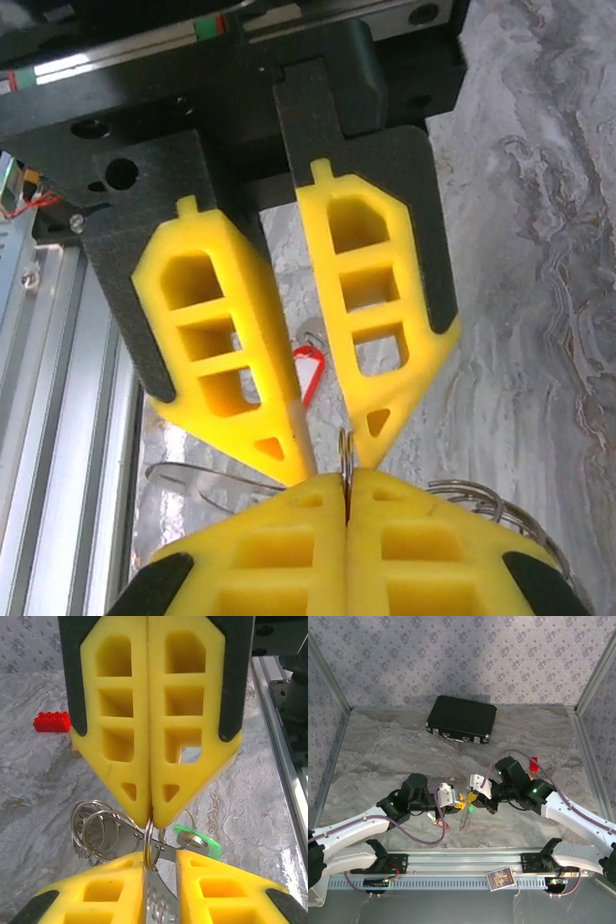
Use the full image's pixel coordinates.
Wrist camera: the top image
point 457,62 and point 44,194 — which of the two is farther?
point 44,194

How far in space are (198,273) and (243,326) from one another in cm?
1.6

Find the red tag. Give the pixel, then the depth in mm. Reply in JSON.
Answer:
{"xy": [309, 372], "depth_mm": 297}

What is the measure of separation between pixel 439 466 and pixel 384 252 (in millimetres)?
207

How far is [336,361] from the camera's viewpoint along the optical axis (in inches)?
3.89

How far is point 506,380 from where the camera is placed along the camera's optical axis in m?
0.29

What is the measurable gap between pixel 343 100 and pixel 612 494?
0.860ft

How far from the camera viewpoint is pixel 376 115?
9.1cm

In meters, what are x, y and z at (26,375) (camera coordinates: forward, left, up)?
(0.318, 0.173, -0.041)

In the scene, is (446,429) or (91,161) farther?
(446,429)

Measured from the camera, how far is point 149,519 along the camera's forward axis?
269mm

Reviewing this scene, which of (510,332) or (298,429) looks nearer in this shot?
(298,429)

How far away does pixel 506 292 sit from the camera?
12.52 inches

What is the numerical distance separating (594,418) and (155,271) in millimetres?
270

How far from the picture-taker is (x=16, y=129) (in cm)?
9.3

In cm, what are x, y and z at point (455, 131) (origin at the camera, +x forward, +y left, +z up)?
(39.5, -11.8, 14.2)

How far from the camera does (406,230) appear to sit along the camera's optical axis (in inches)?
3.71

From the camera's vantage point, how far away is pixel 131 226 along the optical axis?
0.317 ft
